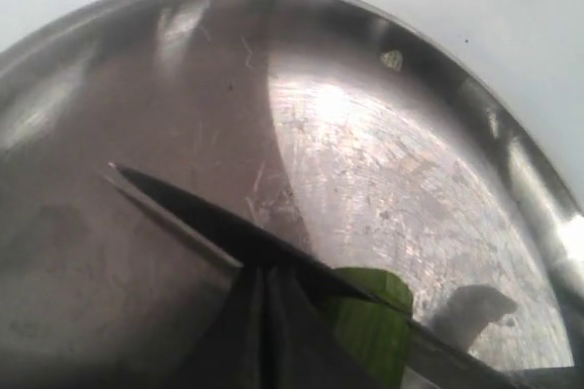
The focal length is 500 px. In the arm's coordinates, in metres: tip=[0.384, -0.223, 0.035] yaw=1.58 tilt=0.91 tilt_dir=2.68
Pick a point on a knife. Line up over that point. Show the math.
Knife: at (190, 215)
Where the gripper would land: (230, 313)
Error right in the picture ≈ -0.015 m
Error up in the picture ≈ 0.023 m
Picture right, in the arm's axes = (cos(yaw), sin(yaw)) = (cos(1.58), sin(1.58)) = (-0.009, 1.000)
Picture up, in the arm's axes = (-sin(yaw), cos(yaw)) = (-1.000, -0.009)
Move = error right × picture right + error up × picture up = -0.015 × (-0.009, 1.000) + 0.023 × (-1.000, -0.009) = (-0.023, -0.015) m
New position = tip + move = (0.384, -0.223) + (-0.023, -0.015) = (0.361, -0.238) m
Length of the move = √((-0.023)² + (-0.015)²) = 0.027 m
Lined up already (within 0.02 m)? 0.027 ≥ 0.02, so no
